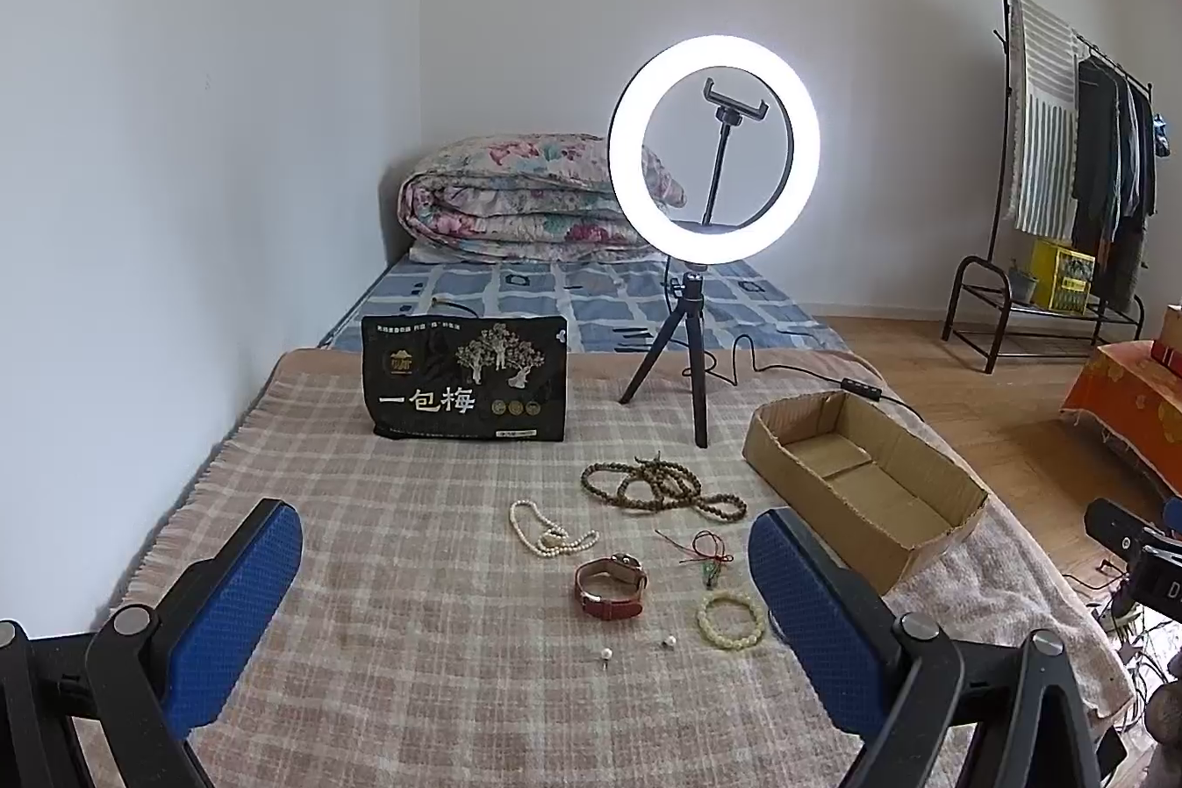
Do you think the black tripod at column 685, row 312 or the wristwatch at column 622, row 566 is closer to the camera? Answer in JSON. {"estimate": "wristwatch"}
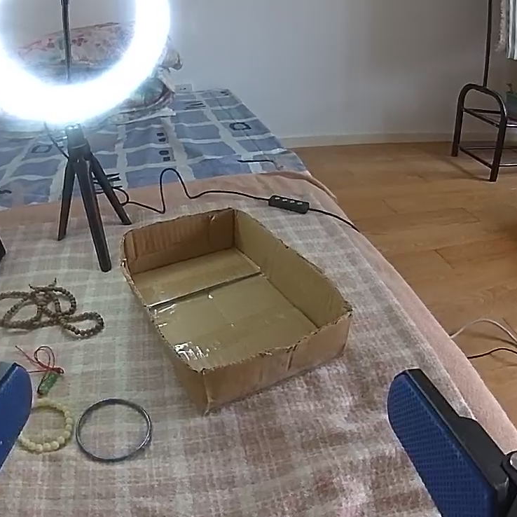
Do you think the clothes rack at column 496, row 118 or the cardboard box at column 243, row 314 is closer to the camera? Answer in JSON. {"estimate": "cardboard box"}
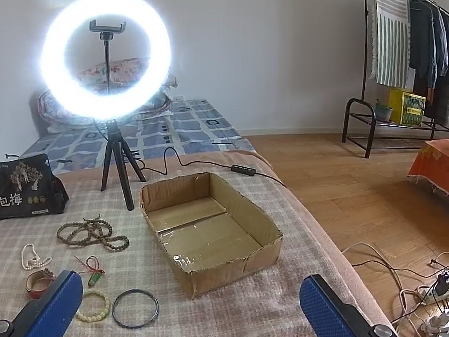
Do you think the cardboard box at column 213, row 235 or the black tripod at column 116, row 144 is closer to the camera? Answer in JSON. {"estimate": "cardboard box"}
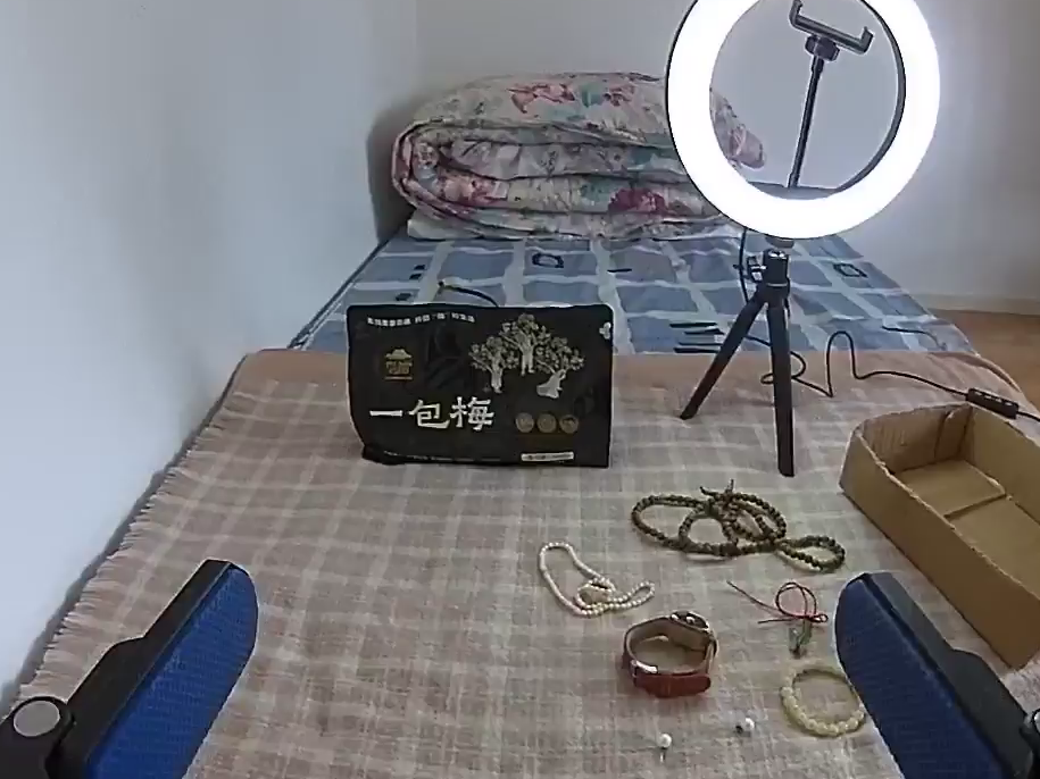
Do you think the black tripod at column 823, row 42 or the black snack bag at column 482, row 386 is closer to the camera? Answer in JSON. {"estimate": "black tripod"}
